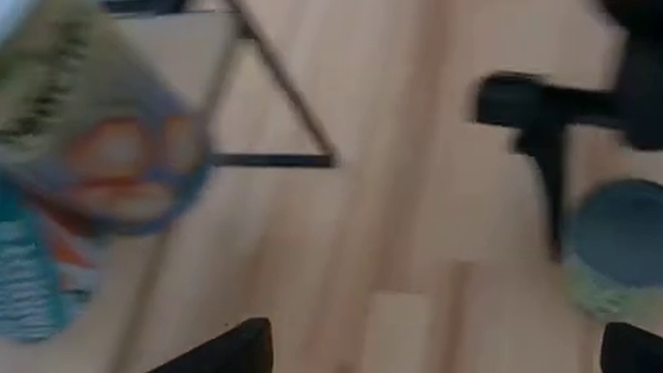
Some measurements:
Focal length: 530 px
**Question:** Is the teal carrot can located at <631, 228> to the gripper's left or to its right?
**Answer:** Right

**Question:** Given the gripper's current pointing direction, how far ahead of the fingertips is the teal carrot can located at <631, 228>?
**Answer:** 167 mm

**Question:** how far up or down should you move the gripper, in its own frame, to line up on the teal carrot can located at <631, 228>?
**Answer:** Down: 23 mm

